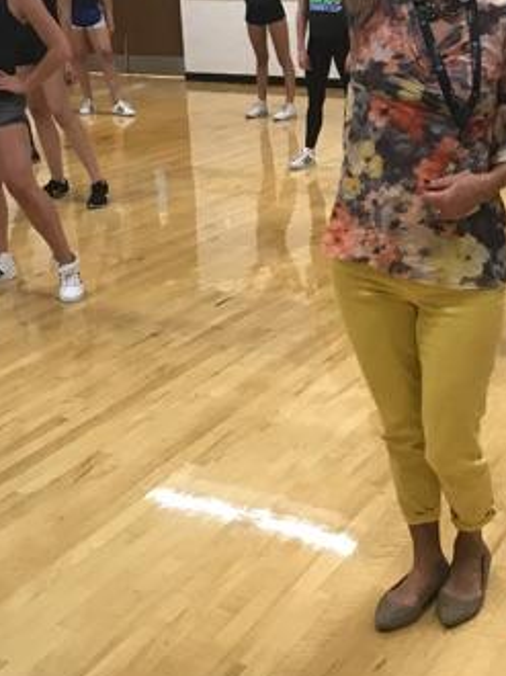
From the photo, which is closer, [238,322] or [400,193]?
[400,193]

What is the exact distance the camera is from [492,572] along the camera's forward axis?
2.47 m

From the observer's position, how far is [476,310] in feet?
6.41

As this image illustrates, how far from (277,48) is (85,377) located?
5337 millimetres

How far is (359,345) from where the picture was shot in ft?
6.85

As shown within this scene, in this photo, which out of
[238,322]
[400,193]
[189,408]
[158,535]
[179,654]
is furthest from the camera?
[238,322]

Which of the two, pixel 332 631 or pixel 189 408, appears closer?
pixel 332 631

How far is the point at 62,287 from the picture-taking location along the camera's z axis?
14.7ft

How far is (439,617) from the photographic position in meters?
2.31

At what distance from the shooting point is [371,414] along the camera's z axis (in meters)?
3.29

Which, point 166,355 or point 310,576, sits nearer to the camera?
point 310,576

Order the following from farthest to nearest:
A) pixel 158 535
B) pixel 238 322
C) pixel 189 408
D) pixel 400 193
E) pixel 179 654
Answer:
pixel 238 322
pixel 189 408
pixel 158 535
pixel 179 654
pixel 400 193

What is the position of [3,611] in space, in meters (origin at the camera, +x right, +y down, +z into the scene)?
(-0.56, 0.61, 2.47)

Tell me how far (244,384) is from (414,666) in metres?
1.52

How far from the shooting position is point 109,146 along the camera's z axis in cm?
756

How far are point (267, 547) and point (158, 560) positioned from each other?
262 mm

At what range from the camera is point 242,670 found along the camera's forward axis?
2219mm

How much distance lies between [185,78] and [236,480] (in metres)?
8.61

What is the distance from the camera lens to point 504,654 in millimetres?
2200

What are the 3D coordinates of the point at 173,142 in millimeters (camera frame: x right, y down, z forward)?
(-581, -1423, 7666)

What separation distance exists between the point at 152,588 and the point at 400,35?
139 cm

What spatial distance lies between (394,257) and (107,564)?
115cm

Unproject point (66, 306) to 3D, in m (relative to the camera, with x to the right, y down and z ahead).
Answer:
(-0.76, -0.13, 4.41)
